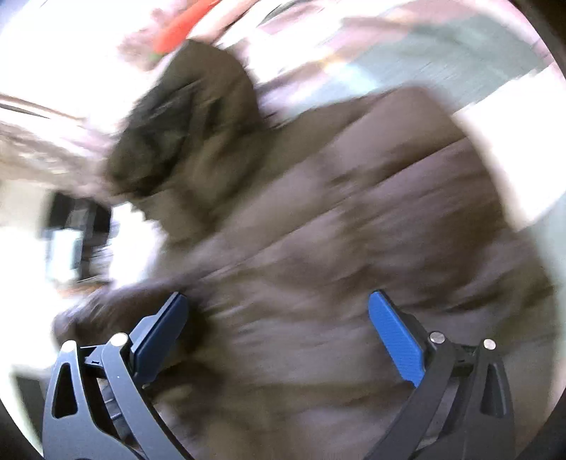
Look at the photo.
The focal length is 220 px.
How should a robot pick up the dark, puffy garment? Pinch a fold of the fabric gently and lift slowly so it doesn't snag or slip.
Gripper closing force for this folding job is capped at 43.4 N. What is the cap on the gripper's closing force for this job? 43.4 N
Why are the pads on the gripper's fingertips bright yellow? The fingertip pads are blue, not yellow.
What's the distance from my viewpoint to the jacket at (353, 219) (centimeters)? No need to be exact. About 18 cm.
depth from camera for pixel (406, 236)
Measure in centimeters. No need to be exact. About 15 cm.
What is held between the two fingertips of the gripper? Nothing; the fingers are open
